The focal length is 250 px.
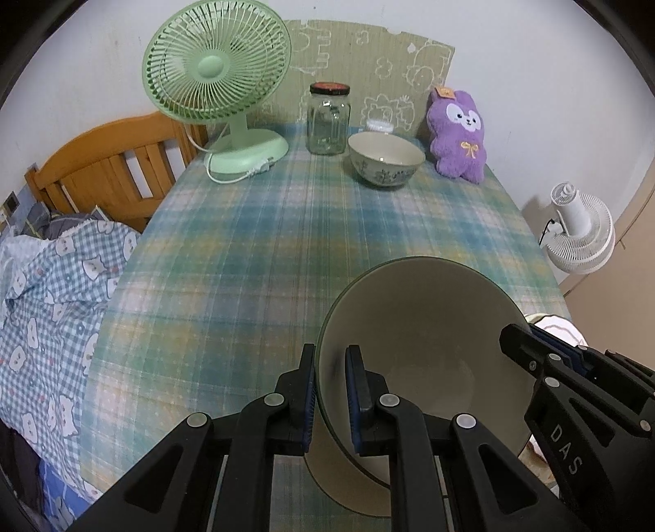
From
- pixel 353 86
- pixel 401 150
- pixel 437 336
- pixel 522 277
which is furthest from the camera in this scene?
pixel 353 86

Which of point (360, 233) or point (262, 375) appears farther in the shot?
point (360, 233)

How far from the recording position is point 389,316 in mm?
147

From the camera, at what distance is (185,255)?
29.1 cm

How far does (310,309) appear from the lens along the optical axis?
26.4 centimetres

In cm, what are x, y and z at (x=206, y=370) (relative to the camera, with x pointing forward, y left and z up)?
(21.7, 12.2, -8.5)

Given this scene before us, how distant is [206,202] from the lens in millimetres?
351

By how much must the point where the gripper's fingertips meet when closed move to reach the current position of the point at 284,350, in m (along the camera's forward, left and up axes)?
(0.107, 0.044, -0.028)

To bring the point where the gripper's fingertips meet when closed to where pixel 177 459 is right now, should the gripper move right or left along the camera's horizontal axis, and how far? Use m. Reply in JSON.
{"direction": "left", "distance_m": 0.044}

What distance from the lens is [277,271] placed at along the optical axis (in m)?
0.288

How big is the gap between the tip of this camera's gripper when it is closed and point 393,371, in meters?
0.049

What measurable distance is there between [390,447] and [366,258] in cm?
26.0

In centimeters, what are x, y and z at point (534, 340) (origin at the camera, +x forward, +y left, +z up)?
(9.8, -10.7, -2.9)

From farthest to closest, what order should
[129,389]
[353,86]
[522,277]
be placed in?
[353,86], [522,277], [129,389]

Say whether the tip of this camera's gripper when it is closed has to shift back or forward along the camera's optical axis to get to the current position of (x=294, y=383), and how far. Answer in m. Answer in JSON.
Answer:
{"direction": "back", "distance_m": 0.043}

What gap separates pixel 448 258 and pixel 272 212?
257 mm

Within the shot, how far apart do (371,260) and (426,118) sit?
0.444 meters

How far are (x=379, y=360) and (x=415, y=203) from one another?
31.5 cm

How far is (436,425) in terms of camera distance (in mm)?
67

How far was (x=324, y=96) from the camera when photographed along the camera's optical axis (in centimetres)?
34.2

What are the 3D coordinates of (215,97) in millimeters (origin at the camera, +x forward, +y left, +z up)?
(249, 159, 261)

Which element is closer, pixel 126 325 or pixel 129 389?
pixel 129 389

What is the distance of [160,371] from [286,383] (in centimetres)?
20.9

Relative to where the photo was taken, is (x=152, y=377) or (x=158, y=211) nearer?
(x=152, y=377)

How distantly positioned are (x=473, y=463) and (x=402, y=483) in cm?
2.1

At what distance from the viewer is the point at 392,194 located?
38.9cm

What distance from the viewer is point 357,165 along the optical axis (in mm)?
351
